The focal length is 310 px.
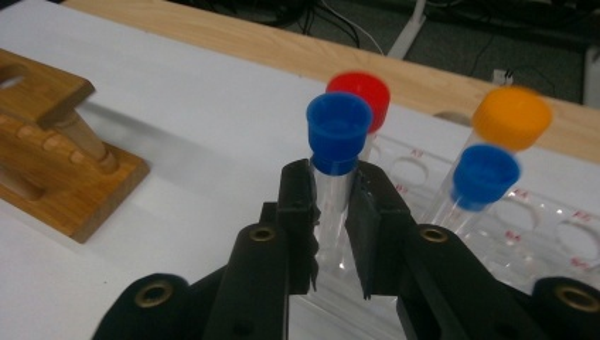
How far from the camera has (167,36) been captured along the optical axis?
38.7 cm

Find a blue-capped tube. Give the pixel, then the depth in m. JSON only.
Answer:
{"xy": [337, 135], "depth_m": 0.069}

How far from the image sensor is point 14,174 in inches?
7.46

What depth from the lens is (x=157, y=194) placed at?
0.738 feet

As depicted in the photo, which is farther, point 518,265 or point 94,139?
point 94,139

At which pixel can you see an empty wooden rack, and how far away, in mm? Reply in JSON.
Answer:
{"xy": [50, 149], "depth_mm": 234}

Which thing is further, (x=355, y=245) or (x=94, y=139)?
(x=94, y=139)

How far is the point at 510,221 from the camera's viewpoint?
0.131 m

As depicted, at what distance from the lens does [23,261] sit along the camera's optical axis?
0.197m

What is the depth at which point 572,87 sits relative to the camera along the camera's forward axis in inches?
47.28

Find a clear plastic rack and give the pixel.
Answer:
(538, 234)

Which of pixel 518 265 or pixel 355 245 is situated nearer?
pixel 355 245

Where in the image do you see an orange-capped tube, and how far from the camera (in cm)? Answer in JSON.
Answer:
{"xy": [511, 116], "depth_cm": 9.7}

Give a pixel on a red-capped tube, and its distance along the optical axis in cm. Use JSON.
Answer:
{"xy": [368, 92], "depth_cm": 9.6}

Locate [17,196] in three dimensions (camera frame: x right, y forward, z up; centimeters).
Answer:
(-19.2, 20.8, -1.8)

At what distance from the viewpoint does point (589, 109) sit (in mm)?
296

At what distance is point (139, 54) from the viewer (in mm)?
330

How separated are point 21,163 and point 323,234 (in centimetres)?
24.7

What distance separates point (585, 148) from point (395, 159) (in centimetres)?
23.3

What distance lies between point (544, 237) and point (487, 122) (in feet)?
0.212

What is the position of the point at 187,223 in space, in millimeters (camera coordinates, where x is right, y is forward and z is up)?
(-77, 211, -37)
